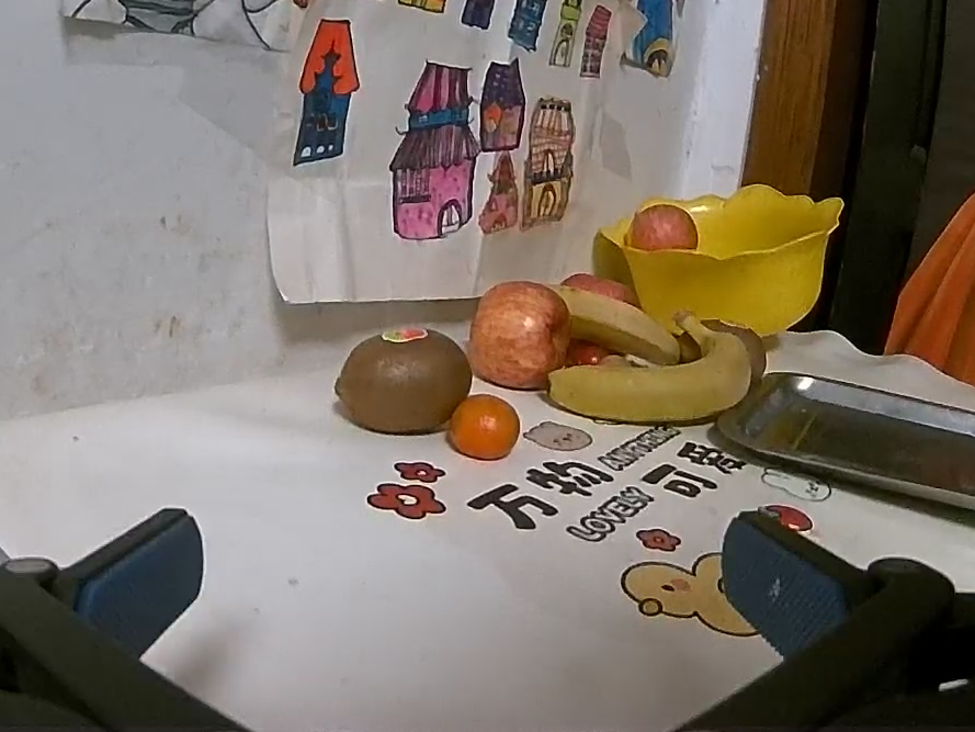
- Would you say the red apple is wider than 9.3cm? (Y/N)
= N
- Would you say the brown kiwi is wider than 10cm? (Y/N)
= N
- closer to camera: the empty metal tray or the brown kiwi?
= brown kiwi
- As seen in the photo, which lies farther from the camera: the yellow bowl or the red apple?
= yellow bowl
